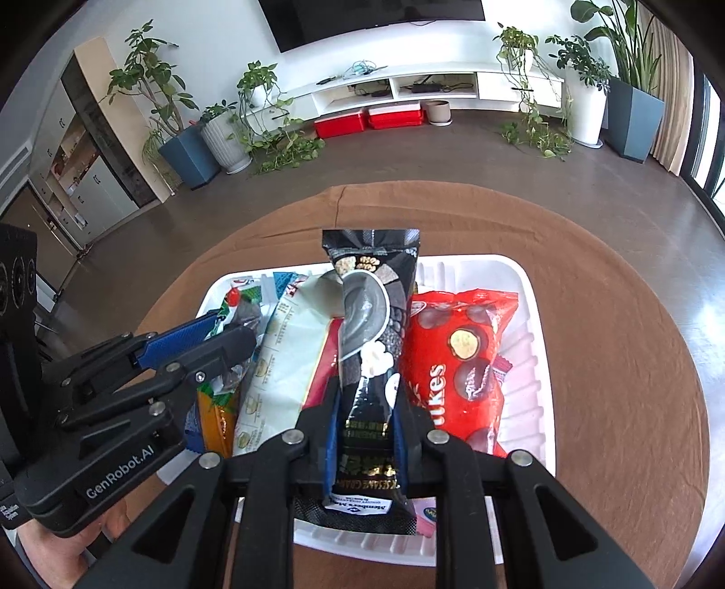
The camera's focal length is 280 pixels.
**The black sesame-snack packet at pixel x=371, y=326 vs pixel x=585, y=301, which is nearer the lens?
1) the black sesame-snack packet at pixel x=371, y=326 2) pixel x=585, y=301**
1

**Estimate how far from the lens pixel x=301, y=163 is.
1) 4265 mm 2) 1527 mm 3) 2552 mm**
2

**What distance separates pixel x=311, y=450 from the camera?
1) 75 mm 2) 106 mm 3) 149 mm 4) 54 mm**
1

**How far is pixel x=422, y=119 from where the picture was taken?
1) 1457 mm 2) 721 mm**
1

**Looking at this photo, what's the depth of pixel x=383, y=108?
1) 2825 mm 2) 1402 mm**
2

